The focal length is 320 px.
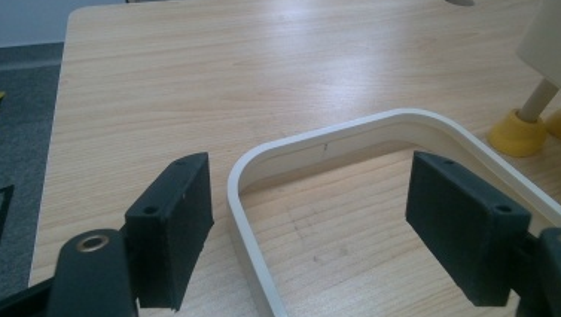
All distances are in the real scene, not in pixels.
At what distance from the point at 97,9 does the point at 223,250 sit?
0.371 m

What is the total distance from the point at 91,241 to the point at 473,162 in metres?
0.239

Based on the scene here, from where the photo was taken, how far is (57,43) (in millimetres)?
1293

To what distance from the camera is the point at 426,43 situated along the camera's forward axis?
390mm

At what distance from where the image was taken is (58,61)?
4.379 feet

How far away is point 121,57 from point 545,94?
0.368 m

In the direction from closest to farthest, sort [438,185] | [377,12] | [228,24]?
[438,185]
[228,24]
[377,12]

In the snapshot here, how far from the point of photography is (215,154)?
0.243 metres

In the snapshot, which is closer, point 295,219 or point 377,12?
point 295,219

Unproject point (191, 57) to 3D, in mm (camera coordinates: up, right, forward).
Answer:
(105, -93, 334)

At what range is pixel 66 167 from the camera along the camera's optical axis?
223 mm

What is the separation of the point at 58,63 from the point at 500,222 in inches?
64.56

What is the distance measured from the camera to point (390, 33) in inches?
15.85

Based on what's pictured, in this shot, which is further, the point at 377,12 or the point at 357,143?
the point at 377,12

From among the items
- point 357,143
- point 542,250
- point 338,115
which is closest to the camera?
point 542,250

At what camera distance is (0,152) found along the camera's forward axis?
0.991 m

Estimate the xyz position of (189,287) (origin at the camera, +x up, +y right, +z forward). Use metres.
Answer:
(-0.070, -0.049, 0.173)

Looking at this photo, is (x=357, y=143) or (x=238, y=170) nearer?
(x=238, y=170)

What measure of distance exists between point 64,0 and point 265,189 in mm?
1415

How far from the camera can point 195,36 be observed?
36.6cm

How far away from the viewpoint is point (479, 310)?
175 millimetres

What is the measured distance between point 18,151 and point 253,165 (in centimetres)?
113.2

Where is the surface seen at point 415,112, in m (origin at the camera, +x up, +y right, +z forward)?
(0.034, 0.100, 0.240)
